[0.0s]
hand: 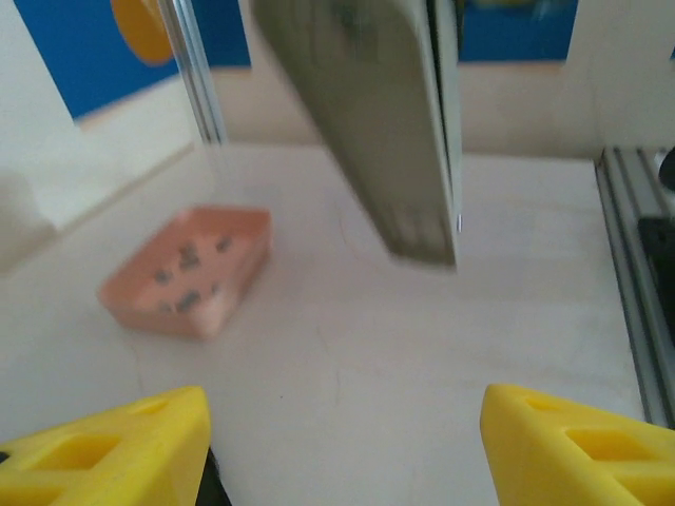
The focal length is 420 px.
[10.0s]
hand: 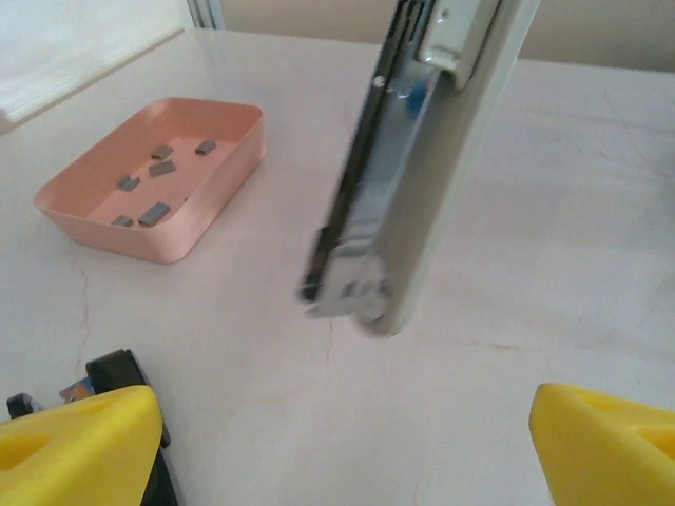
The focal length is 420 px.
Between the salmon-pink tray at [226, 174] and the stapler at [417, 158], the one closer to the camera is the stapler.
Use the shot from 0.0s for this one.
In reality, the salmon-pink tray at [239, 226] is 19 cm wide.
